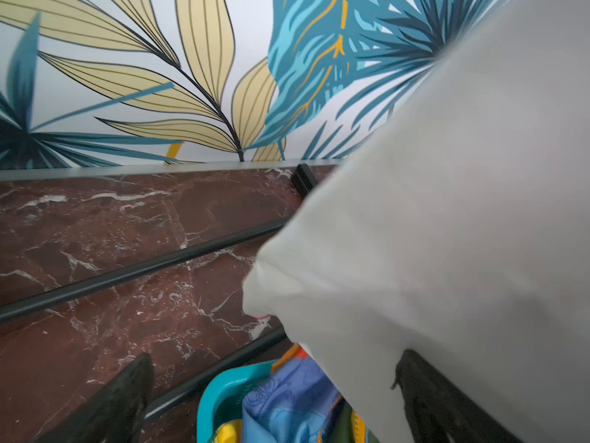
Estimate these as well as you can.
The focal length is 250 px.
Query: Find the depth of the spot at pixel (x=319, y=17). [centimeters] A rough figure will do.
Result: around 40 cm
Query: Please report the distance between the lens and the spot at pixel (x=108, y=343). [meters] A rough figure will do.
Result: around 0.30 m
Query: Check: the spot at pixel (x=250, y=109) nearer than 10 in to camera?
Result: nope
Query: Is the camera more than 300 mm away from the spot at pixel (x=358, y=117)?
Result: yep
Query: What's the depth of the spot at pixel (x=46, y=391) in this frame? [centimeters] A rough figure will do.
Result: around 26 cm
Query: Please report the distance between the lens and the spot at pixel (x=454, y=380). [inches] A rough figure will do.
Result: around 4 in
